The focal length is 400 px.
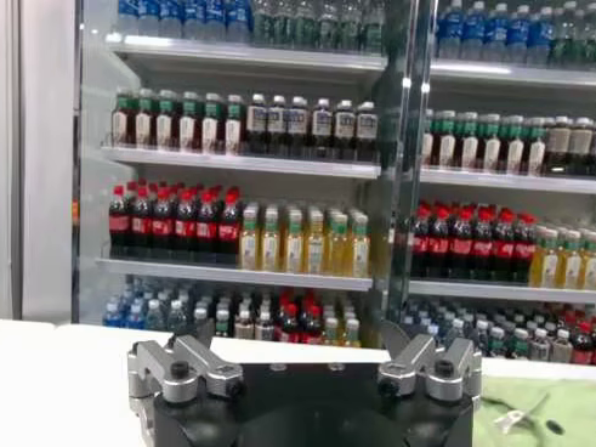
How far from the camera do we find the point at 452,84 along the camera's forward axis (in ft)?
4.55

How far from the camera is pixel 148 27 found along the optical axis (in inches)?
49.37

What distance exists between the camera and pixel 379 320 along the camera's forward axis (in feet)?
3.94

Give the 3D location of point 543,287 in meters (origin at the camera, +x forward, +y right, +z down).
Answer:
(1.326, 0.788, 0.206)

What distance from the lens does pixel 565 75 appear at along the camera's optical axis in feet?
4.29

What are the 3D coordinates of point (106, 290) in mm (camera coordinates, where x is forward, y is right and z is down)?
(1316, -652, 229)

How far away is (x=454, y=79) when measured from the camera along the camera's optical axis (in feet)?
4.35

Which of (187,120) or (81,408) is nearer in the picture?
(81,408)

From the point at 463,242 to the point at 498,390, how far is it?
35.98 inches

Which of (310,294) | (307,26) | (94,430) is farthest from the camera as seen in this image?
(310,294)

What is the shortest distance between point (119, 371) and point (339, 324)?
0.98m

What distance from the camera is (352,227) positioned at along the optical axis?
1.31 meters

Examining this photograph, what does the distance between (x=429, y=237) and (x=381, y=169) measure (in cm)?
26.6

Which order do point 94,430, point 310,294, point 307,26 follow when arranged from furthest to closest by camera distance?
1. point 310,294
2. point 307,26
3. point 94,430

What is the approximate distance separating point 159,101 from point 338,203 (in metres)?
0.73

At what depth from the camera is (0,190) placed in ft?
5.85

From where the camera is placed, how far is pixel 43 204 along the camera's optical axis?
180.4 cm

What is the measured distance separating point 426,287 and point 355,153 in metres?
0.48

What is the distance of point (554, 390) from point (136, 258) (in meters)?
1.12

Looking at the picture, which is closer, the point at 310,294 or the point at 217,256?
the point at 217,256

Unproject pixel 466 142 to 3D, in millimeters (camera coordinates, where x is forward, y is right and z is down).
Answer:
(1304, 533, -255)

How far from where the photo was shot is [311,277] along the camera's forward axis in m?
1.25

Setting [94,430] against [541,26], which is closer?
[94,430]
